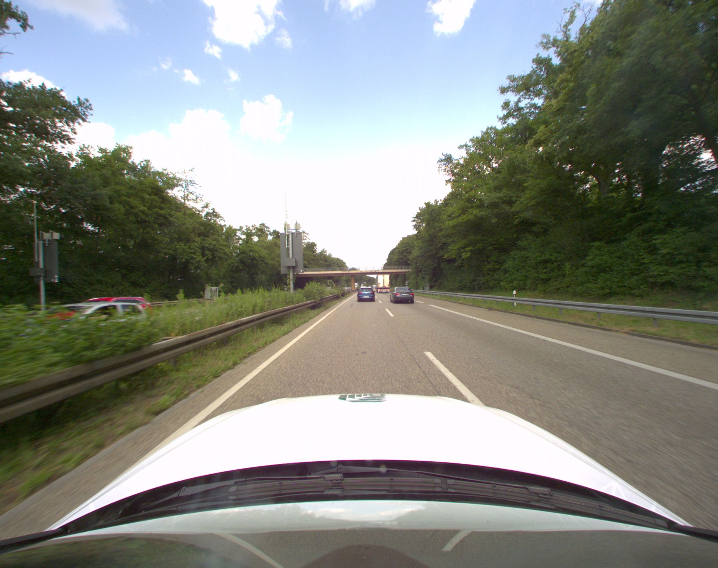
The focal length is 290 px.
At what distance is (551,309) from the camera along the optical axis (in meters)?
14.5

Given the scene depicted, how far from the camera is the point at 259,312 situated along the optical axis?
9.96 m

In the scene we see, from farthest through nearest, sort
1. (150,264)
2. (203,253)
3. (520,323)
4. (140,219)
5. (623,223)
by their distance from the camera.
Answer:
(203,253) > (150,264) > (140,219) > (623,223) > (520,323)

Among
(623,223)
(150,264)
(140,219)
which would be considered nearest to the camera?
(623,223)

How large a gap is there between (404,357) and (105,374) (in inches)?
190

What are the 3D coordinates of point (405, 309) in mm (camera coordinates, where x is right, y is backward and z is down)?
(3010, -18889, 1658)

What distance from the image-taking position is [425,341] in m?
7.98

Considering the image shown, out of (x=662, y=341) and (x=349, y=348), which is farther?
(x=662, y=341)

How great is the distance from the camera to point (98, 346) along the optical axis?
10.8 feet

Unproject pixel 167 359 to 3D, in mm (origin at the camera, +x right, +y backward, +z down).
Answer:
(-2950, -4408, 1144)

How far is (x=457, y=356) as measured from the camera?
613cm

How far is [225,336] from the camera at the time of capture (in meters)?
6.28

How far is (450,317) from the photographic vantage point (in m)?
13.8

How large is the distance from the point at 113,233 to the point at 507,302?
110 feet

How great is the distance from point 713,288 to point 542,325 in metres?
5.54

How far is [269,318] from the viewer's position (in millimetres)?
9424

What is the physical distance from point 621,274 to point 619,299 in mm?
1287

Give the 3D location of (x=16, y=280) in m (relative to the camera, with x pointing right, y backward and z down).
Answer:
(-19.55, -16.27, -0.18)

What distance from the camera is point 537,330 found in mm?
9506

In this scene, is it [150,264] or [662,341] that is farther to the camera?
[150,264]

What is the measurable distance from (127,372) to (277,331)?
5.50 meters

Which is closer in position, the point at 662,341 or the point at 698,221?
the point at 662,341

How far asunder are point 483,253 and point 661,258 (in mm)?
15727
